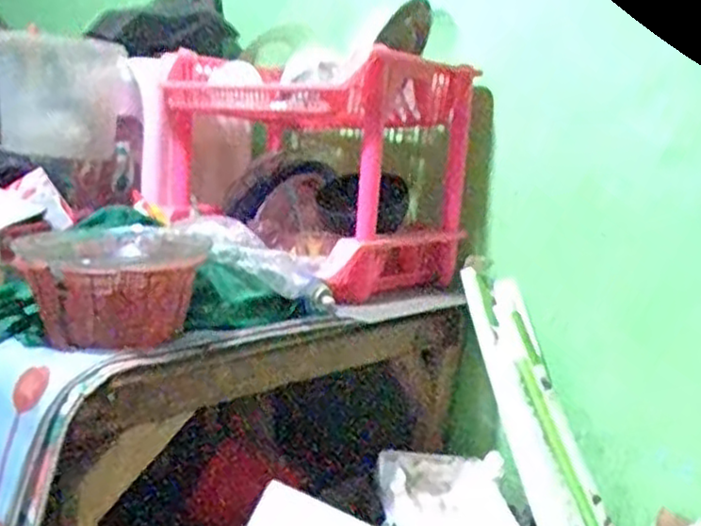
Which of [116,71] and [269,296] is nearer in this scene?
[269,296]

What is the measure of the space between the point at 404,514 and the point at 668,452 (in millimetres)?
393

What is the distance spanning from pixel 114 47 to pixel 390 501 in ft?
2.61

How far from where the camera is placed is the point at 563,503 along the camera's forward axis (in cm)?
103.5

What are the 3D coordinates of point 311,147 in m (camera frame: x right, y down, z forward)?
(-0.072, -0.214, 1.364)

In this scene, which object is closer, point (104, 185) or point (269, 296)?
point (269, 296)

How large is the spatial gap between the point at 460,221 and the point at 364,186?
0.867ft

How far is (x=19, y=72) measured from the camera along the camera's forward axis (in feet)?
3.60

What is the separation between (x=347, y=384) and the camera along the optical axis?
1.07 meters

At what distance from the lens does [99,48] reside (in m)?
1.12

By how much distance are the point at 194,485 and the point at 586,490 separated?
1.773 ft

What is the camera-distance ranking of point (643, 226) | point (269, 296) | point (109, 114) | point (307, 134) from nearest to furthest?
point (269, 296) → point (643, 226) → point (109, 114) → point (307, 134)

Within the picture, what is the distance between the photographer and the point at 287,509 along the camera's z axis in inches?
31.15

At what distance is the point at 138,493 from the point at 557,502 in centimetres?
57.3

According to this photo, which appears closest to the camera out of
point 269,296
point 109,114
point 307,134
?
point 269,296

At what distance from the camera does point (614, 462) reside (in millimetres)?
1125

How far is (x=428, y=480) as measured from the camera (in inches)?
45.59

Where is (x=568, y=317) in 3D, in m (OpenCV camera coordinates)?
(0.341, 0.085, 1.152)

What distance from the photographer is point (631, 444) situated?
110.9 centimetres

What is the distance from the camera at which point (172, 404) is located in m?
0.81

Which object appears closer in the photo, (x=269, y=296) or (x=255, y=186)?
(x=269, y=296)

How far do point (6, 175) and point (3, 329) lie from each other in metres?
0.44

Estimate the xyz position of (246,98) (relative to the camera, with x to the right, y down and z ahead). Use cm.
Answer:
(-16.2, -25.6, 114.7)
